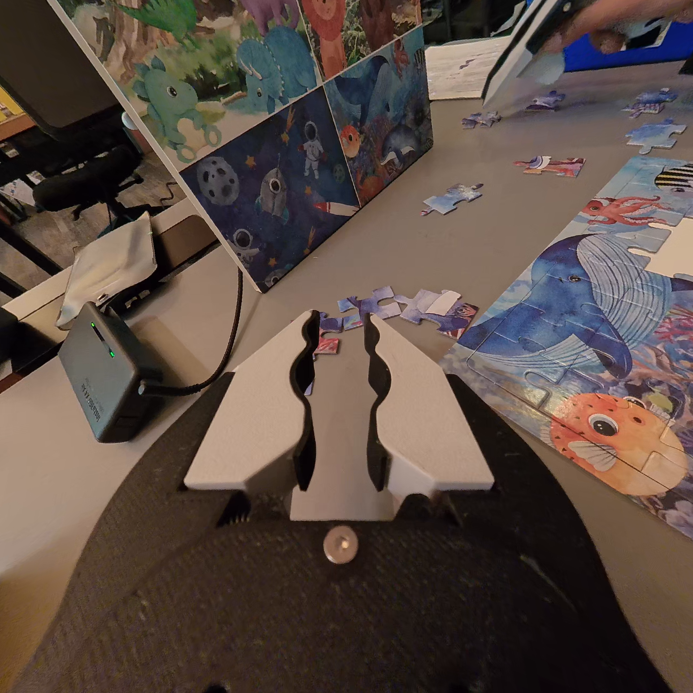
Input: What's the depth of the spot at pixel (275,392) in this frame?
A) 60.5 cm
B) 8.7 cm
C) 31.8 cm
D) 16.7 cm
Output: B)
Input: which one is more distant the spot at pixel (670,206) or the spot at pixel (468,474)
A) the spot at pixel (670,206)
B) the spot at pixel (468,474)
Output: A)
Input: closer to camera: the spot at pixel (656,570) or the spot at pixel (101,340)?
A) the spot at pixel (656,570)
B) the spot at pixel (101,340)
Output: A)
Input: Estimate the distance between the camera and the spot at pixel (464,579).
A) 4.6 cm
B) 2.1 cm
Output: A)
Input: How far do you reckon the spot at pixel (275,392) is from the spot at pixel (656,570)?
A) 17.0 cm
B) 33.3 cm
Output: A)
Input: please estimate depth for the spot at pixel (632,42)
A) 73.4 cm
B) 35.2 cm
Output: B)
